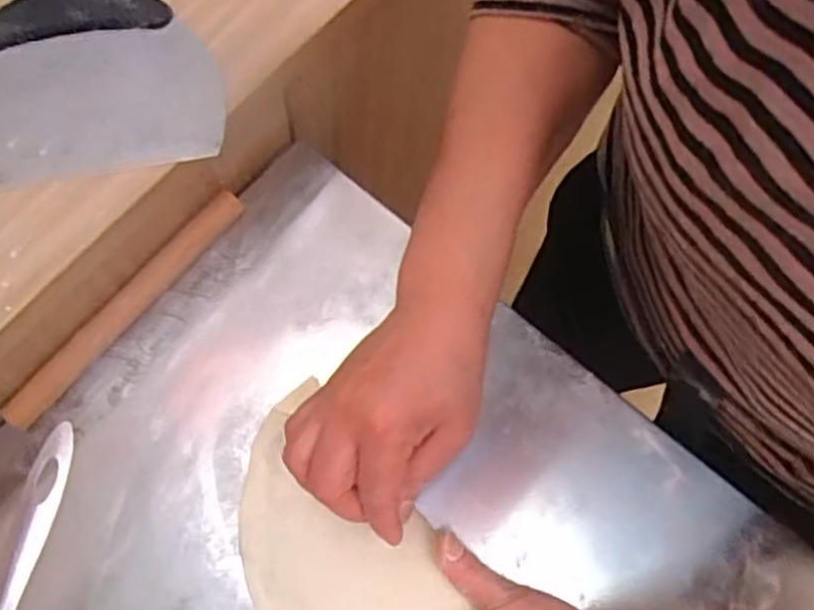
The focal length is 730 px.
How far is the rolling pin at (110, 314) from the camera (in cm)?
46.1
